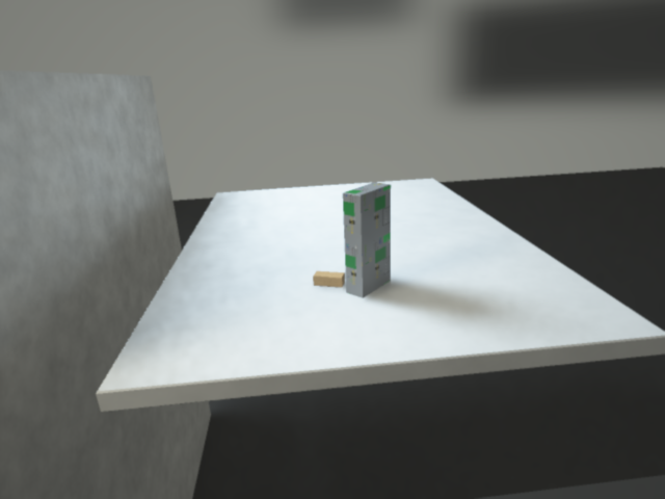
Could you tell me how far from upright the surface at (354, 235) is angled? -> Around 0°.
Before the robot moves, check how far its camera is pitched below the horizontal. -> Around 21°.
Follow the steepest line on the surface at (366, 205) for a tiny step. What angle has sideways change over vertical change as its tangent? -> Around 0°.
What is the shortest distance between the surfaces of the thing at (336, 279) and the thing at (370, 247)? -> Around 0.018 m.
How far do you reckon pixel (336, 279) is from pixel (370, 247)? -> Around 0.090 m.
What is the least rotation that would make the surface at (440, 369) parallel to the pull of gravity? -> Around 0°.
